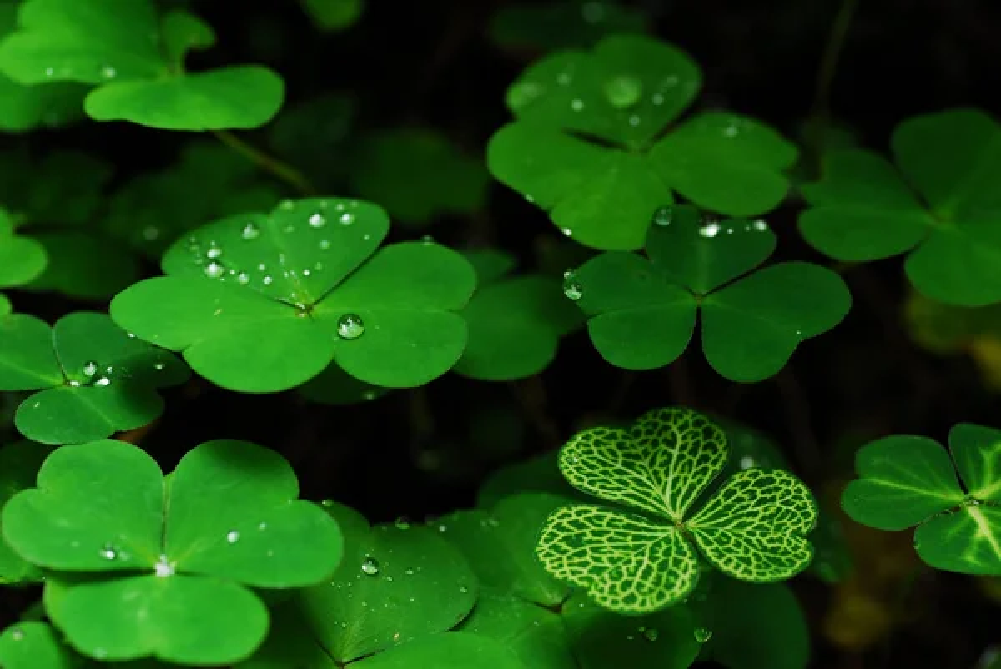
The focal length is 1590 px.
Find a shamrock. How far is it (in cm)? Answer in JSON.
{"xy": [306, 299], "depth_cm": 17.6}
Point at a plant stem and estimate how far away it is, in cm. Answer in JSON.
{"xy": [267, 162], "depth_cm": 21.7}
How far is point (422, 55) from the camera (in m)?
0.28
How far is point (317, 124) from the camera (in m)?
0.24
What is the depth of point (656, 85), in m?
0.21
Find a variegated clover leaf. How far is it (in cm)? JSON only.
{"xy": [666, 516], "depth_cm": 16.4}
